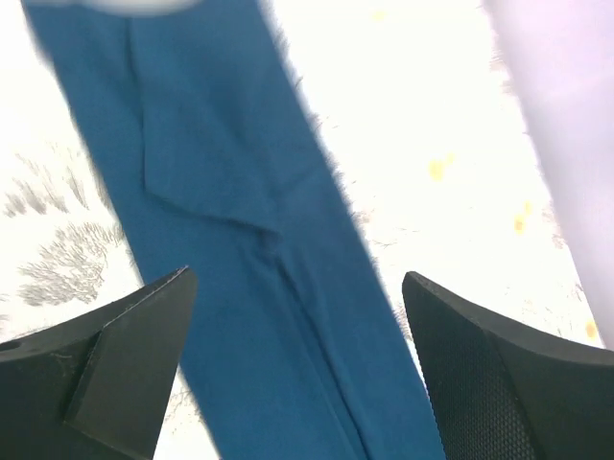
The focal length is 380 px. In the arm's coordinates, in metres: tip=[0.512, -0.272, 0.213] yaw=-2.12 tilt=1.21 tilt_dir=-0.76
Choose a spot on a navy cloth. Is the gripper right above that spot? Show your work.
Navy cloth: at (297, 363)
Where the gripper would land: (186, 308)
Gap right in the image: about 0.102 m
Gap up in the image: about -0.043 m
Image right, in the arm's axes = (cos(yaw), sin(yaw)) = (cos(-2.12), sin(-2.12)) = (-0.522, -0.853)
Image up, in the arm's axes = (-sin(yaw), cos(yaw)) = (0.853, -0.522)
Move = gap right * image right + gap up * image up = 0.102 * (-0.522, -0.853) + (-0.043) * (0.853, -0.522) = (-0.090, -0.065) m
Goal = tip + move = (0.512, -0.272) + (-0.090, -0.065) = (0.422, -0.337) m
Length of the move = sqrt((-0.090)^2 + (-0.065)^2) = 0.111 m
Lined up (within 0.02 m)? 0.111 >= 0.02, so no
